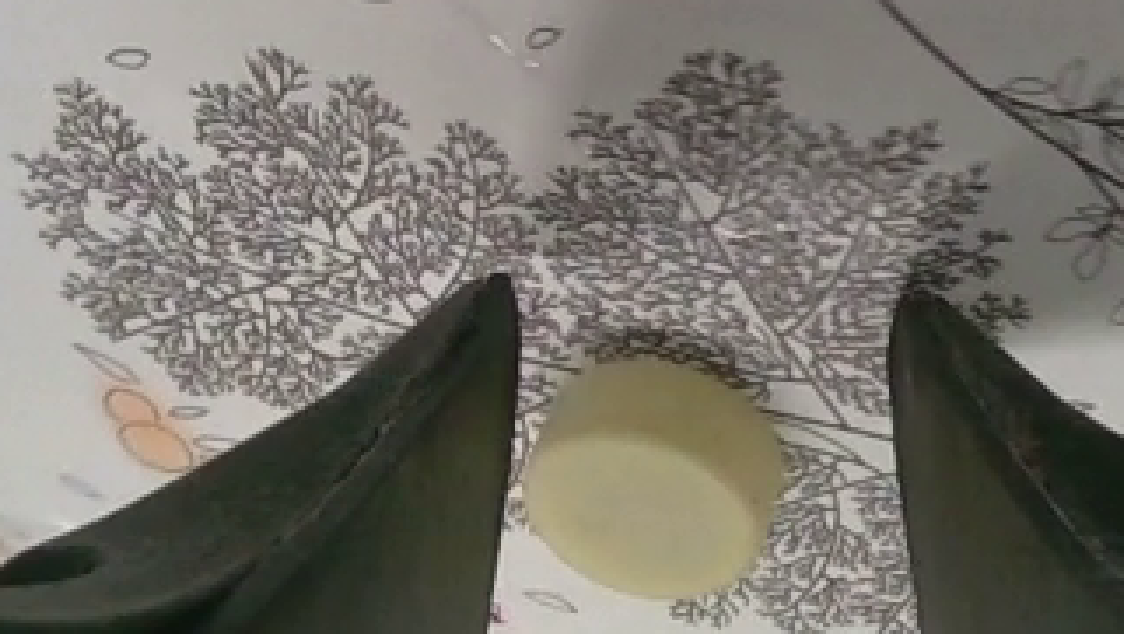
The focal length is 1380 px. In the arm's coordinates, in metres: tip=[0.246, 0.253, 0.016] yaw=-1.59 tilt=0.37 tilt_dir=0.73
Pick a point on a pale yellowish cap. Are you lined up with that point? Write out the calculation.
Pale yellowish cap: pixel (653, 478)
Where the gripper would land: (713, 285)
Offset right in the picture ≈ -0.005 m
Offset up in the picture ≈ -0.021 m
Picture right, in the arm's axes = (cos(yaw), sin(yaw)) = (cos(-1.59), sin(-1.59)) = (-0.019, -1.000)
Picture up, in the arm's axes = (-sin(yaw), cos(yaw)) = (1.000, -0.019)
Move = offset right × picture right + offset up × picture up = -0.005 × (-0.019, -1.000) + (-0.021) × (1.000, -0.019) = (-0.021, 0.005) m
New position = tip + move = (0.246, 0.253) + (-0.021, 0.005) = (0.225, 0.258) m
Length of the move = √((-0.021)² + 0.005²) = 0.022 m
Lined up (within 0.02 m)? 0.022 ≥ 0.02, so no
